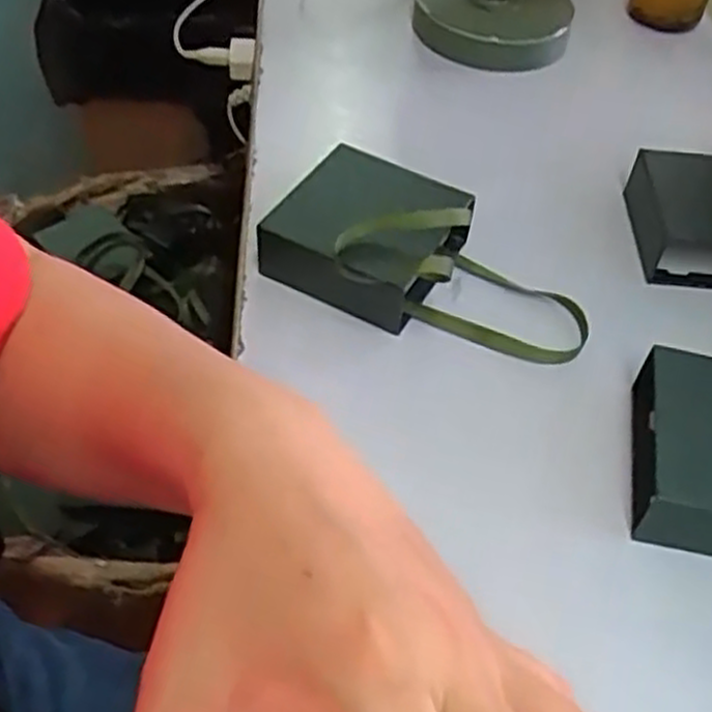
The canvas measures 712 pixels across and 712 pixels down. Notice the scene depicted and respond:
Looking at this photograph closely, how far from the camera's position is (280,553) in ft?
0.702

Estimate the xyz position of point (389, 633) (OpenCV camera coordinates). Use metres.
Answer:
(0.008, 0.067, 0.196)

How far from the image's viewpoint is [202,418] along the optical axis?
0.260m

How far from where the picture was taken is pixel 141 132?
1186 mm

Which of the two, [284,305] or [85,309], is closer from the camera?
[85,309]

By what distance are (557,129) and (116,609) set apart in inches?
19.57

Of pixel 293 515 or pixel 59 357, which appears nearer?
pixel 293 515

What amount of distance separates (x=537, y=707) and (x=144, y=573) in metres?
0.492

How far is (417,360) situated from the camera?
0.447 meters

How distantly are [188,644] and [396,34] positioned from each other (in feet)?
1.805

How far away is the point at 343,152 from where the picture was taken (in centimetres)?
47.5

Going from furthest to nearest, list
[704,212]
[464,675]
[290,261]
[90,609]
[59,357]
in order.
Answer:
1. [90,609]
2. [704,212]
3. [290,261]
4. [59,357]
5. [464,675]

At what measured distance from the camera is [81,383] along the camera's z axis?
0.300m

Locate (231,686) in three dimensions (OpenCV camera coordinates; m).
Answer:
(-0.030, 0.081, 0.202)

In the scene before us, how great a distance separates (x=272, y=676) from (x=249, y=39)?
0.558m

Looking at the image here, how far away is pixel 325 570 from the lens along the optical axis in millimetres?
209

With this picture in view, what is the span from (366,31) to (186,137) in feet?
1.723

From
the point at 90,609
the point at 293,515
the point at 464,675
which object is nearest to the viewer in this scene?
the point at 464,675

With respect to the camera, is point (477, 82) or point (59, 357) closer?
point (59, 357)

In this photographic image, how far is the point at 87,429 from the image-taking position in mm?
297

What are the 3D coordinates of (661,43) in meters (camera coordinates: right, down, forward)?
(0.261, -0.267, 0.686)

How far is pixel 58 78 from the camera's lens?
4.045 ft
